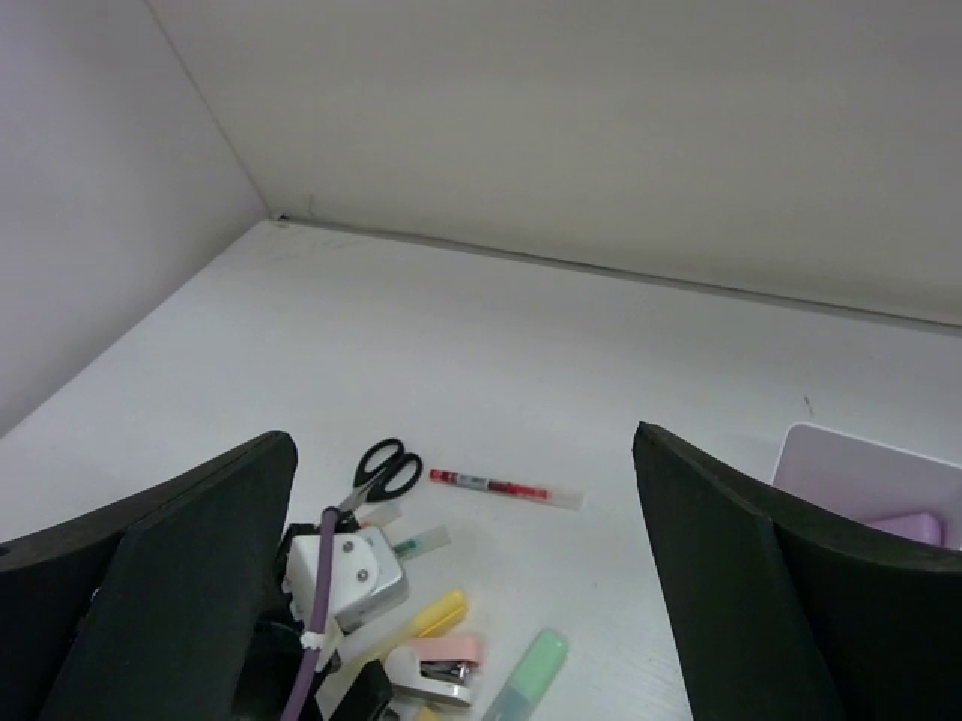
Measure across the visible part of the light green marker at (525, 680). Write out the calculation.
Real size ≈ 2.6 cm
Endpoints: (512, 671), (545, 693)
Size in pixels = sqrt((545 - 512)^2 + (693 - 671)^2) = 40 px
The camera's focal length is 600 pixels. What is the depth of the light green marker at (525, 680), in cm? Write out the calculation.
Depth = focal length * real size / size in pixels = 600 * 2.6 / 40 = 39.0 cm
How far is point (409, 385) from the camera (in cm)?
63.6
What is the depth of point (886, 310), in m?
0.581
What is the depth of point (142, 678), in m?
0.083
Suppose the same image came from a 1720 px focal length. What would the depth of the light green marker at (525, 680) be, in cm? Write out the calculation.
Depth = focal length * real size / size in pixels = 1720 * 2.6 / 40 = 111.8 cm
